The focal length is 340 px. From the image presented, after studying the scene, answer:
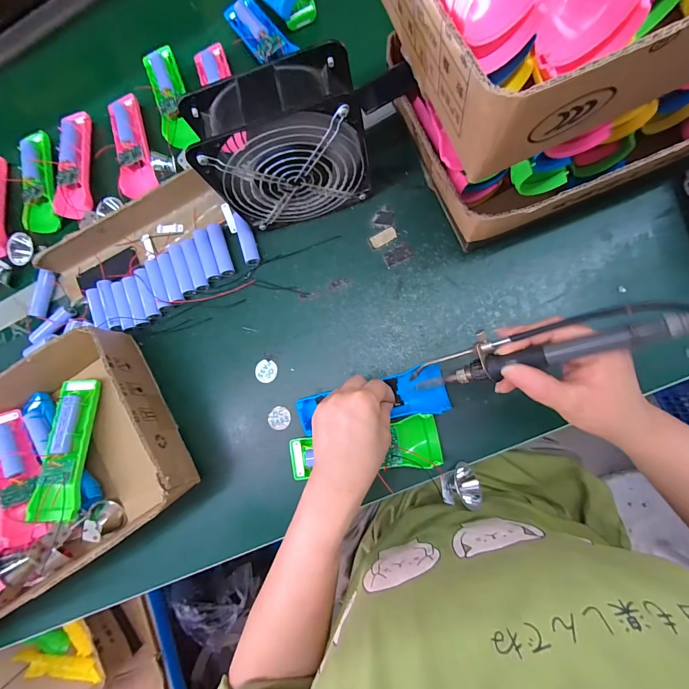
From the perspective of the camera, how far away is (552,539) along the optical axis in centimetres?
21.8

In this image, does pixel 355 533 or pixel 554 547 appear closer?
pixel 554 547

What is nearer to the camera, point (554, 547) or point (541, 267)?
point (554, 547)

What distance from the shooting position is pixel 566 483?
14.95 inches

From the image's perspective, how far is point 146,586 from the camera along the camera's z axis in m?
0.41

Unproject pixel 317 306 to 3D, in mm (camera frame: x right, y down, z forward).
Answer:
(-32, -45, 394)

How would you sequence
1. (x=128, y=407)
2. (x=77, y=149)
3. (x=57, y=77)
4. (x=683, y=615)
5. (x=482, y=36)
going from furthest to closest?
1. (x=57, y=77)
2. (x=77, y=149)
3. (x=128, y=407)
4. (x=482, y=36)
5. (x=683, y=615)

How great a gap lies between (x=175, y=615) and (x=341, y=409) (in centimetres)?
88.6

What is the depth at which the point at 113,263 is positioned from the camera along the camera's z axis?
0.44 metres

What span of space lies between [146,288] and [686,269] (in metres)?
0.59

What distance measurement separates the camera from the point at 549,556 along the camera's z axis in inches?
8.04

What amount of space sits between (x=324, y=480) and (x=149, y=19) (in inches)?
32.68

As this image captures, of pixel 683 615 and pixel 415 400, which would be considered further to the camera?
pixel 415 400

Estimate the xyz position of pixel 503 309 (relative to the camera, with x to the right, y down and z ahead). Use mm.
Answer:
(167, -36, 353)

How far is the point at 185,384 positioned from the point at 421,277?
31.4 centimetres

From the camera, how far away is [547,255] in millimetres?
351

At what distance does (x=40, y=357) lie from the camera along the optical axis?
0.38 meters

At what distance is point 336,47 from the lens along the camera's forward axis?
0.27m

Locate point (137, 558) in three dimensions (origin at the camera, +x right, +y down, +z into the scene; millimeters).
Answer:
(-260, 268, 420)

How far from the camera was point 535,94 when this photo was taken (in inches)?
6.56

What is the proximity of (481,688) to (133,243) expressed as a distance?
0.52m

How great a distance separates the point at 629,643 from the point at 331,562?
17.8cm

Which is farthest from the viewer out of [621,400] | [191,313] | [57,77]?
[57,77]
